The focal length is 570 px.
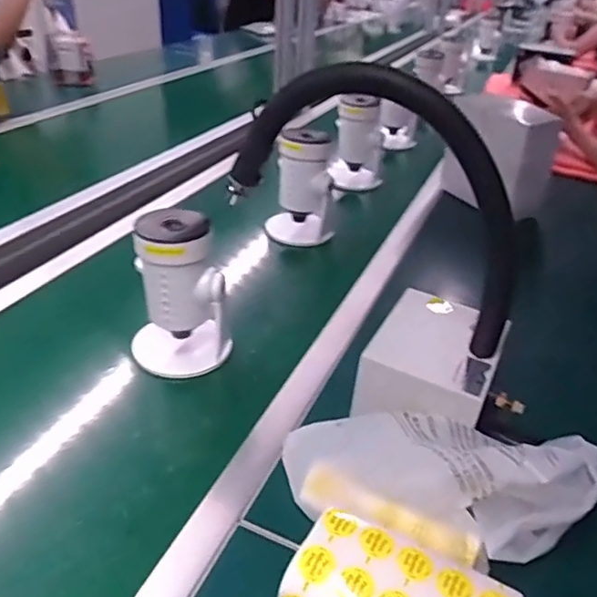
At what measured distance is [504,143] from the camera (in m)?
1.051

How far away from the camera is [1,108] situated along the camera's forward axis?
1.261 meters

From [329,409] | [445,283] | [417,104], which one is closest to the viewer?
[417,104]

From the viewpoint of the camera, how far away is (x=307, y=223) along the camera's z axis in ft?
3.228

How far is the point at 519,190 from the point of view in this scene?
1068 mm

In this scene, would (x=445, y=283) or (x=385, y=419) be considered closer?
(x=385, y=419)

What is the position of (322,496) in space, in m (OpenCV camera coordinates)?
(0.022, 0.180, 0.515)

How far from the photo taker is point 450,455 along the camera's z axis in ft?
1.603

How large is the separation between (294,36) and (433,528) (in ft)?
4.105

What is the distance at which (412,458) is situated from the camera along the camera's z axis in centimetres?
51.0

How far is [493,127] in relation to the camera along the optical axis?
1.073 meters

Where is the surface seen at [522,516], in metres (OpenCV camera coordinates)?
(0.206, 0.200, 0.518)

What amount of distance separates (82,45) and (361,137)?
0.896m

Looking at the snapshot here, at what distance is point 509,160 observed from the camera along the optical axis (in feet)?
3.449

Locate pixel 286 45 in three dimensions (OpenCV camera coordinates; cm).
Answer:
(-3.0, -63.1, 141.4)

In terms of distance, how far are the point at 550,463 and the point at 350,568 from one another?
0.684ft

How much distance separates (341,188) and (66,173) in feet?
3.755

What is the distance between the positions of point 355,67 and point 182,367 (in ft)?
1.364

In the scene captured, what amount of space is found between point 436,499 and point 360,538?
84 mm

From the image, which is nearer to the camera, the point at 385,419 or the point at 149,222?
the point at 385,419

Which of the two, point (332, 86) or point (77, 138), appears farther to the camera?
point (77, 138)

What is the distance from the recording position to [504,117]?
1022 millimetres

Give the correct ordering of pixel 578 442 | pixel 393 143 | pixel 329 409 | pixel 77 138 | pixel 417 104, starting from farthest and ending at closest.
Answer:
pixel 77 138, pixel 393 143, pixel 329 409, pixel 578 442, pixel 417 104
